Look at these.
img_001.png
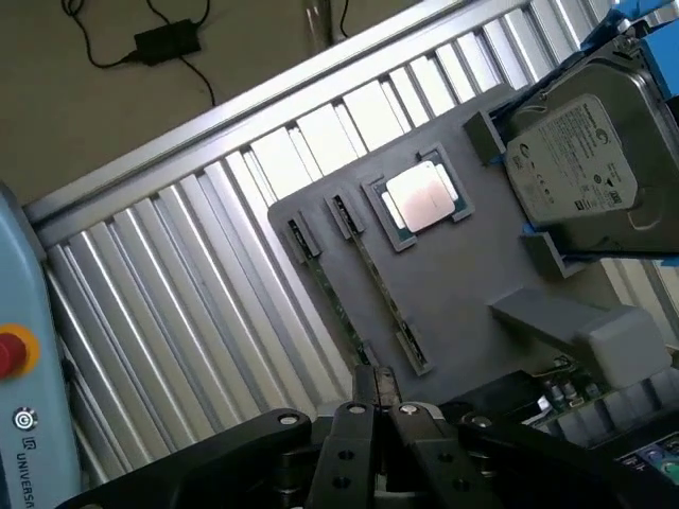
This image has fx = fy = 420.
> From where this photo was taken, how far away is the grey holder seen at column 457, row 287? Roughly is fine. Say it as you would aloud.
twelve inches
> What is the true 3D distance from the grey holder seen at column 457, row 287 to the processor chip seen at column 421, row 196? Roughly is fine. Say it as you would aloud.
three inches
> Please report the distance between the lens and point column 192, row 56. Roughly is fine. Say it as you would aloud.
forty-seven inches
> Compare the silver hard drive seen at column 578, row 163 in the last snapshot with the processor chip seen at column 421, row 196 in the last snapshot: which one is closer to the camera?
the silver hard drive
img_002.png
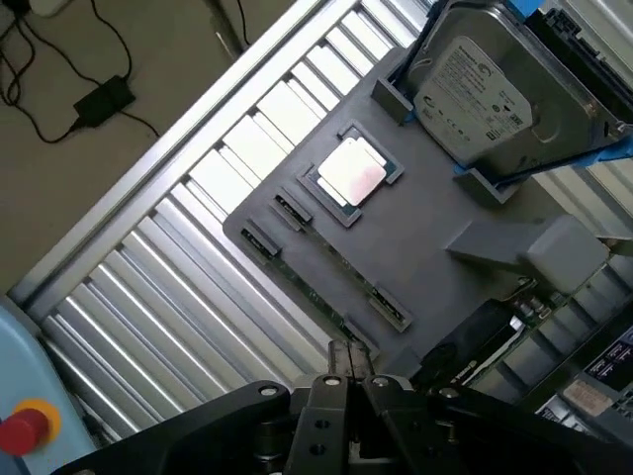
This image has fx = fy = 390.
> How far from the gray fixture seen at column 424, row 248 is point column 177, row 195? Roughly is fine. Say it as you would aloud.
eight inches
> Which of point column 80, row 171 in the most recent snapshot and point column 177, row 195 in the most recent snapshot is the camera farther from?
point column 80, row 171 in the most recent snapshot
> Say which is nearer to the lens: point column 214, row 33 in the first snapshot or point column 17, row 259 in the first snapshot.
point column 17, row 259 in the first snapshot
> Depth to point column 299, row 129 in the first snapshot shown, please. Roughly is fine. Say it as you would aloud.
thirteen inches
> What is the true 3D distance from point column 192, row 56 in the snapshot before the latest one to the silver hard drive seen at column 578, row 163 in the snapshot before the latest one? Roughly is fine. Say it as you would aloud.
forty-eight inches
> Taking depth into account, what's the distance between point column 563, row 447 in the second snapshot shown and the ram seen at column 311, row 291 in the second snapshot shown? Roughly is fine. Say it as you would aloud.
nine inches
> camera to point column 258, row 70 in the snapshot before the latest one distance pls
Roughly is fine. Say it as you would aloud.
forty-six inches
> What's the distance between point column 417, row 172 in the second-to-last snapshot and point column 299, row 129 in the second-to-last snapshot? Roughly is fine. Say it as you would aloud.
four inches
